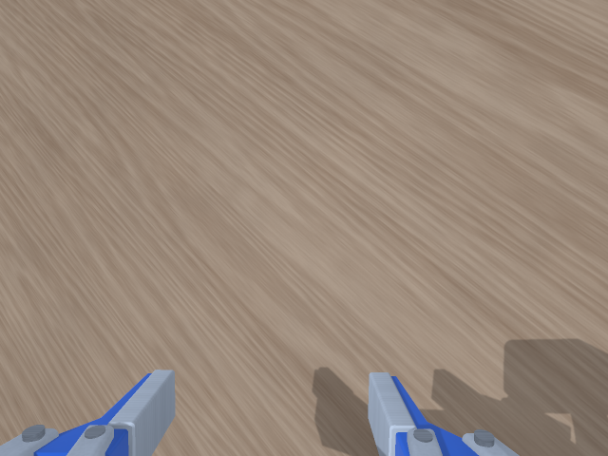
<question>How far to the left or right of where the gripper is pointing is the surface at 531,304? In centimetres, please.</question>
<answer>Estimate: 14.0 centimetres right.</answer>
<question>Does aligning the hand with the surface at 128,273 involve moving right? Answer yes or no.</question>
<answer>No</answer>
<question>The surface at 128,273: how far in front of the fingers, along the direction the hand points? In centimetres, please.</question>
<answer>Estimated 16.5 centimetres.</answer>
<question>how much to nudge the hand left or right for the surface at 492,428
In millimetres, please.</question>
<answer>116 millimetres right, approximately.</answer>
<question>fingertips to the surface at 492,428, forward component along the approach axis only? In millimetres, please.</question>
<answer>Around 70 millimetres forward.</answer>
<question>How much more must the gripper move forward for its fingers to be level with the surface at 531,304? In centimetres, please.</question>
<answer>Approx. 8.0 centimetres.</answer>
